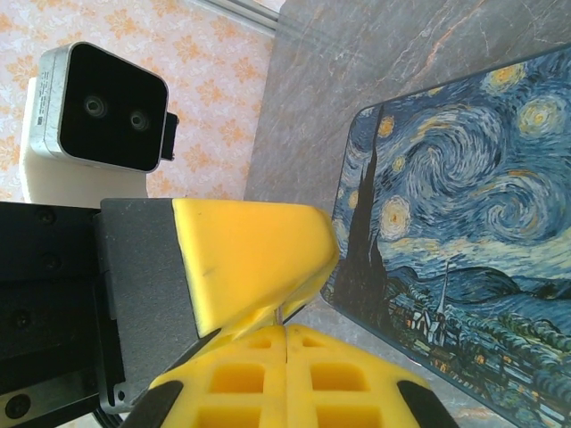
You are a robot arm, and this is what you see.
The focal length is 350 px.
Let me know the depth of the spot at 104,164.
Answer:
13.4 centimeters.
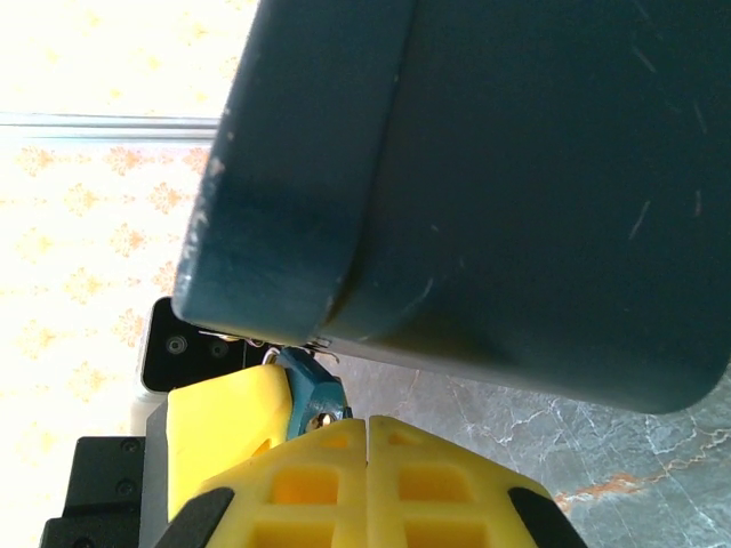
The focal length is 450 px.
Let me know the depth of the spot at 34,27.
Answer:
54.8 centimeters.
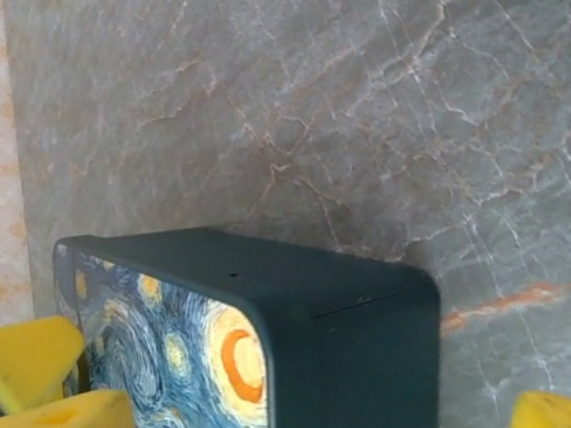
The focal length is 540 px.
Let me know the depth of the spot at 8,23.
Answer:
57.4 centimeters.
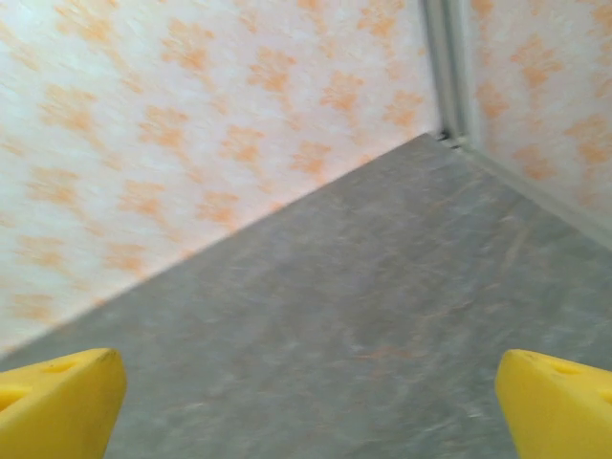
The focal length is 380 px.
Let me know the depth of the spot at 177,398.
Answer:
34.7 centimeters.
